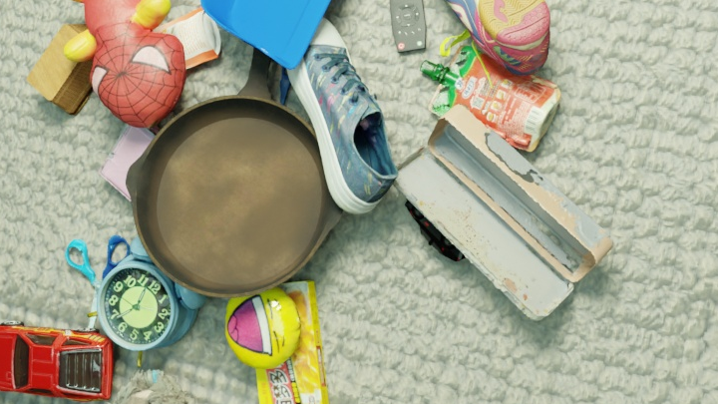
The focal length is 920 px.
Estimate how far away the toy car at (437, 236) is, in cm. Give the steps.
Opposite edges: (405, 204), (460, 260)
Actual size parallel to the image plane ~ 8.5 cm
Size in the image = sqrt((460 - 405)**2 + (260 - 204)**2) = 78 px
Depth = focal length * actual size / size in the image = 920 * 8.5 / 78 = 100.3 cm
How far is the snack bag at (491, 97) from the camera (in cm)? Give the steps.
Opposite edges: (422, 63), (549, 126)
Actual size parallel to the image plane ~ 15.5 cm
Size in the image = sqrt((549 - 422)**2 + (126 - 63)**2) = 142 px
Depth = focal length * actual size / size in the image = 920 * 15.5 / 142 = 100.4 cm
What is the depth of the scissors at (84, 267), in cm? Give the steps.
Opposite edges: (128, 240), (86, 328)
Actual size parallel to the image plane ~ 12.0 cm
Size in the image = sqrt((128 - 86)**2 + (328 - 240)**2) = 98 px
Depth = focal length * actual size / size in the image = 920 * 12.0 / 98 = 112.7 cm
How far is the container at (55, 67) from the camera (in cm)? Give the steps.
Opposite edges: (85, 25), (38, 92)
Actual size parallel to the image plane ~ 10.4 cm
Size in the image = sqrt((85 - 38)**2 + (92 - 25)**2) = 82 px
Depth = focal length * actual size / size in the image = 920 * 10.4 / 82 = 116.7 cm
